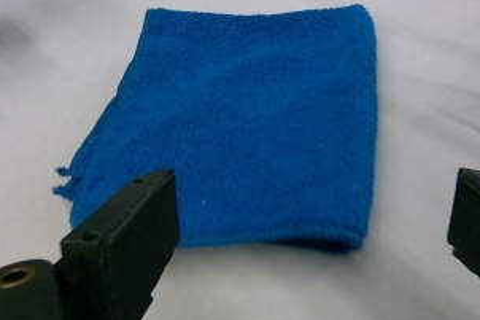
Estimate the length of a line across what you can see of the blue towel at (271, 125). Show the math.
Actual size ≈ 15.5 cm
Opposite edges: (99, 120), (376, 129)
Size in the image = √((376 − 99)² + (129 − 120)²) = 277 px
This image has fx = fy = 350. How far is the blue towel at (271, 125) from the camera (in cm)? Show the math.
Distance = focal length × actual size ÷ size in the image = 350 × 15.5 ÷ 277 = 19.6 cm
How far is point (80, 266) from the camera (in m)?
0.064
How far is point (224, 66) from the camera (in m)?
0.210
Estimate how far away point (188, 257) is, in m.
0.158
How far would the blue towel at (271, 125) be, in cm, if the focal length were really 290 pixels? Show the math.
Distance = focal length × actual size ÷ size in the image = 290 × 15.5 ÷ 277 = 16.2 cm
